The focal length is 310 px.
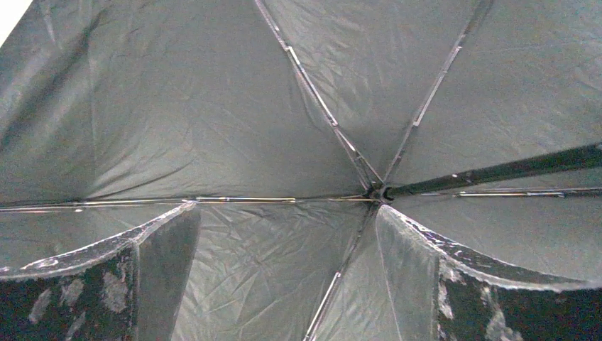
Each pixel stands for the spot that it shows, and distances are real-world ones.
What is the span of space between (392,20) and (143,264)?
16.68 inches

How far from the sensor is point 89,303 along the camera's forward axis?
0.230ft

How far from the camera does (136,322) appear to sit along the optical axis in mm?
91

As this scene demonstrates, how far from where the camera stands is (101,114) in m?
0.369

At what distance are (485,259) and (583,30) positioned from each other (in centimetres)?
54.3

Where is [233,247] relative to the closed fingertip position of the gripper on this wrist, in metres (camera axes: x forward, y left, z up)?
(0.254, 0.082, -0.081)

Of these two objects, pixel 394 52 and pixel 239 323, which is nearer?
pixel 239 323

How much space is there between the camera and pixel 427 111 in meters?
0.444

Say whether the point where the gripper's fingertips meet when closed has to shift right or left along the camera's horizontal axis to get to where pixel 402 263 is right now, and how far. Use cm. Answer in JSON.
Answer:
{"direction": "right", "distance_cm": 4.3}

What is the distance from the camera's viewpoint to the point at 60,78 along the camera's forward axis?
339 millimetres

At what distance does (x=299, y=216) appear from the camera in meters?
0.418

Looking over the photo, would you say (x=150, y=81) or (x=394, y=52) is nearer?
(x=150, y=81)

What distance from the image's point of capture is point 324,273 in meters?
0.395

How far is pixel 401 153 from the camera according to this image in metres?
0.449

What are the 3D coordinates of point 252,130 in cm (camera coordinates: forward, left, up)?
(43.4, 6.8, 5.9)

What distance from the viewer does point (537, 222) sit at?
0.420m

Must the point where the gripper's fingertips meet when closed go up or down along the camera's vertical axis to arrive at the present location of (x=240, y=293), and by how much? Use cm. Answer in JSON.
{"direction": "down", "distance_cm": 13.5}

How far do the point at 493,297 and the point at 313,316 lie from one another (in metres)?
0.356

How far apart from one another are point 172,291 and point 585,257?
522 mm

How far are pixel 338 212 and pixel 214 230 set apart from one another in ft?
0.559

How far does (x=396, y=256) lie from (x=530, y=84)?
0.454 meters

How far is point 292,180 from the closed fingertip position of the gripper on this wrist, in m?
0.285

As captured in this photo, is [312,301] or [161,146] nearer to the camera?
[312,301]

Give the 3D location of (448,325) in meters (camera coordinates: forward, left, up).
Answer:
(0.076, -0.037, -0.038)

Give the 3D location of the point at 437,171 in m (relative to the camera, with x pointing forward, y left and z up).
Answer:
(0.442, -0.199, 0.001)
